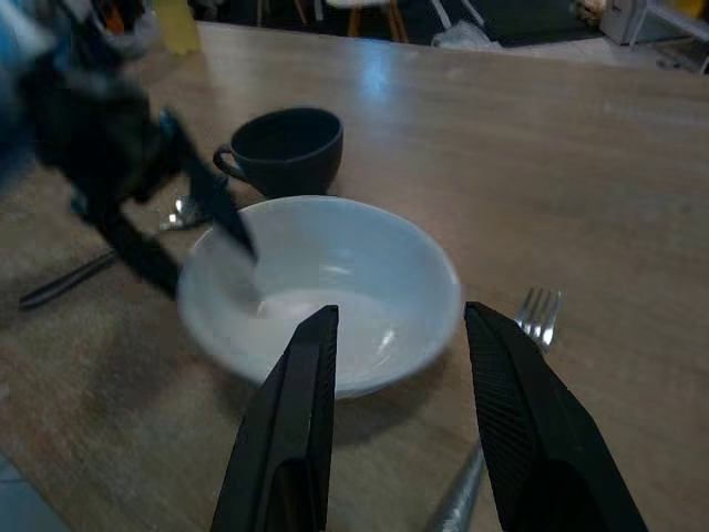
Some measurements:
Q1. Looking at this photo, what's the depth of the spot at (115, 339) in inches? Tell me briefly.
A1. From where the picture was taken, the spot at (115, 339) is about 11.2 inches away.

Q2. Calculate the distance from the spot at (105, 116) to the spot at (548, 453). (Unit: inches) Tell me briefly.
A2. The 3D distance between the spot at (105, 116) and the spot at (548, 453) comes to 8.8 inches.

Q3. What distance is the spot at (665, 417) from the camera at in inches? Tell me briefly.
A3. Looking through the camera, the spot at (665, 417) is about 8.7 inches away.

Q4. Looking at this photo, what's the depth of the spot at (224, 246) in inches? Tell me briefly.
A4. The spot at (224, 246) has a depth from the camera of 10.9 inches.

